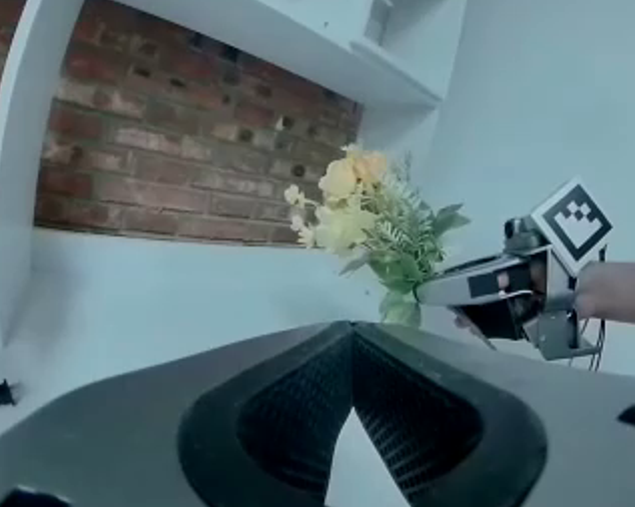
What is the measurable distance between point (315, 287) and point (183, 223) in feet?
1.17

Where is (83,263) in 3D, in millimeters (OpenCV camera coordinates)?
(-438, 39, 506)

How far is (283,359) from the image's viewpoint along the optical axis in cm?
8.9

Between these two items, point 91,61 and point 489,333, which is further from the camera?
point 91,61

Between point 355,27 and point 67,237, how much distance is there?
0.62 metres

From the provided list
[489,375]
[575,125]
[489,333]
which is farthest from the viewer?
[575,125]

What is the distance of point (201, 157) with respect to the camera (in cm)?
62.8

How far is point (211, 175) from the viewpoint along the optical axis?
2.165ft

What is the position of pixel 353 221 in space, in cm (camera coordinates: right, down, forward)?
(3.2, -2.8, 26.3)

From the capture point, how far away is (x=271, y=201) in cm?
77.8

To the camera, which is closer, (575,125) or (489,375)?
(489,375)

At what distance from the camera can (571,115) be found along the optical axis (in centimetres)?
59.1

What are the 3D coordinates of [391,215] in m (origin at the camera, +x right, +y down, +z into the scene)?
(0.065, -0.032, 0.259)

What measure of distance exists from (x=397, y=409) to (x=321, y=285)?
28.40 inches

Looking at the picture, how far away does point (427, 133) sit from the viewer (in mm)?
608

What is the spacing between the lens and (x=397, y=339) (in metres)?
0.10

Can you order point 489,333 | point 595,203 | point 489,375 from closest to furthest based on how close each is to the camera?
point 489,375, point 595,203, point 489,333

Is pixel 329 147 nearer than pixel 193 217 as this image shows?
No

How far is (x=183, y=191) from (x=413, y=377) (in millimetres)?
665

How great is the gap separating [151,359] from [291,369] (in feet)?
1.33

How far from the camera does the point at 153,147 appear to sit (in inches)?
22.14

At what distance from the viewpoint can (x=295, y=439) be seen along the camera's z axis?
0.290ft

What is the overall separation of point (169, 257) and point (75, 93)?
0.37 metres
